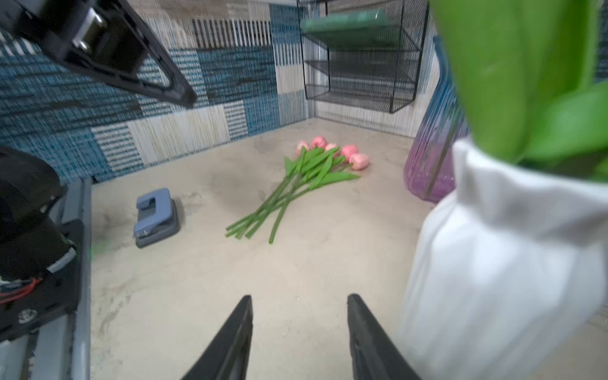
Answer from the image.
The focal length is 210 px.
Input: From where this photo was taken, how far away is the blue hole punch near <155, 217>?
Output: In camera coordinates, the blue hole punch near <155, 217> has a depth of 31.9 cm.
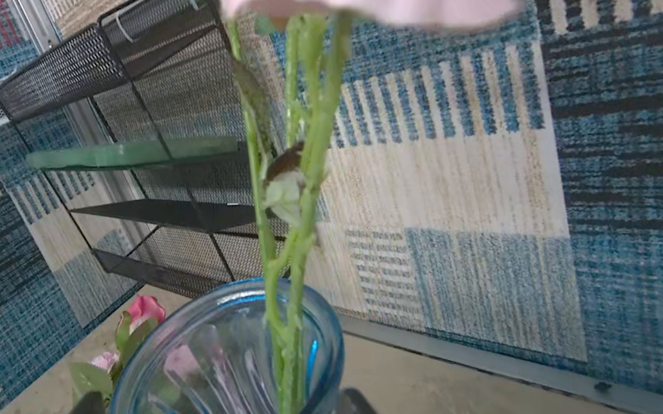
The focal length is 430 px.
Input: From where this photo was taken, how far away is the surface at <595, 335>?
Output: In camera coordinates, the surface at <595, 335> has a depth of 41.9 cm.
